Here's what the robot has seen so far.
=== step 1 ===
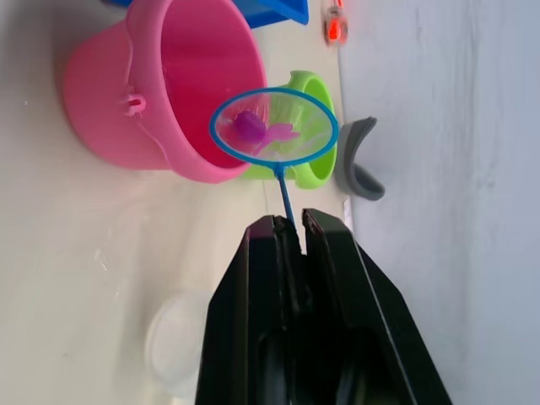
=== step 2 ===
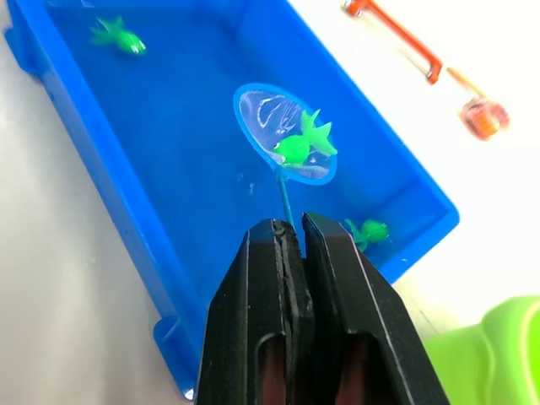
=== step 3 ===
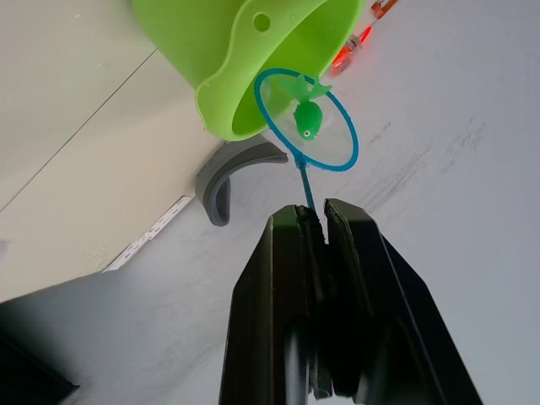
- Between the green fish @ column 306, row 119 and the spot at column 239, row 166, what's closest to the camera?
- The green fish @ column 306, row 119
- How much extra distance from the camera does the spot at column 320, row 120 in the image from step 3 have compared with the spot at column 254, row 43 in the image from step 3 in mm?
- 48 mm
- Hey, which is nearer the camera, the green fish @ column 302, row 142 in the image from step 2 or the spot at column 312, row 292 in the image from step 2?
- The spot at column 312, row 292 in the image from step 2
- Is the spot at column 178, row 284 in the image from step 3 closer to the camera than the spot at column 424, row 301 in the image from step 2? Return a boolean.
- False
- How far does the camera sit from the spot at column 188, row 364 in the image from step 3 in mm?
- 653 mm
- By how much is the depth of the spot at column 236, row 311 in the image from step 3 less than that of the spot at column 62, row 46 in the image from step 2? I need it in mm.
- 100 mm
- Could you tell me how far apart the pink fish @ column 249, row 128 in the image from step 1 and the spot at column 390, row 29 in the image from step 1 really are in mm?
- 557 mm
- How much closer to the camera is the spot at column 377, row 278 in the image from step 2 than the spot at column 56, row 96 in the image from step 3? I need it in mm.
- 121 mm
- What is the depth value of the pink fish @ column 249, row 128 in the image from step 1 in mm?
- 181 mm
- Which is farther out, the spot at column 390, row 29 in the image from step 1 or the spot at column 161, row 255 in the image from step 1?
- The spot at column 390, row 29 in the image from step 1
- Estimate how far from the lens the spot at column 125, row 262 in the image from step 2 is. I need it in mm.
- 179 mm
